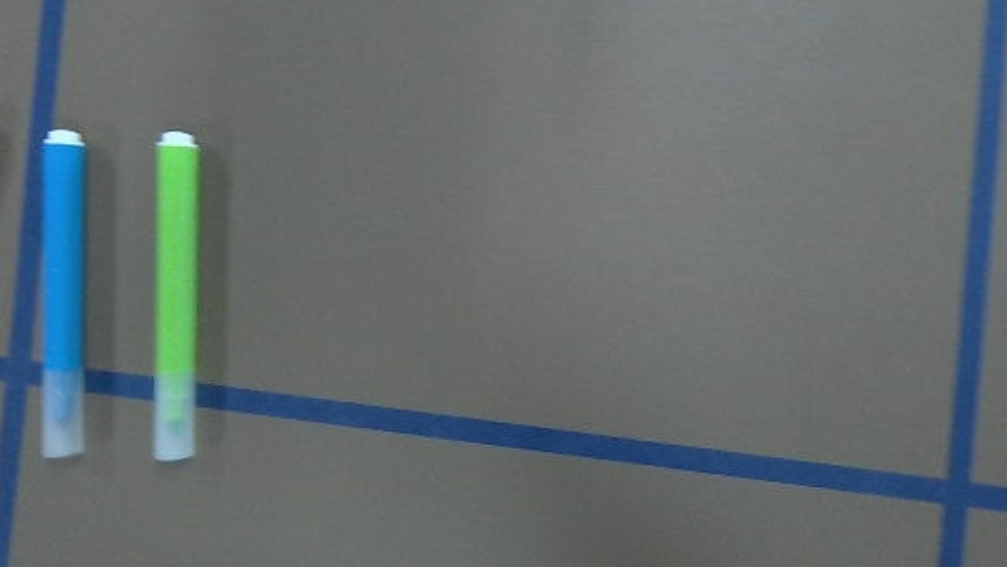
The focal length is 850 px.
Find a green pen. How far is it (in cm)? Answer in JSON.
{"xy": [176, 152], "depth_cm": 30.7}
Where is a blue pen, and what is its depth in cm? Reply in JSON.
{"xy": [62, 147], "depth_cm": 30.4}
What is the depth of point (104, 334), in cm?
31.8
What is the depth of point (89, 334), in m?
0.32
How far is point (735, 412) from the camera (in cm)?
30.3
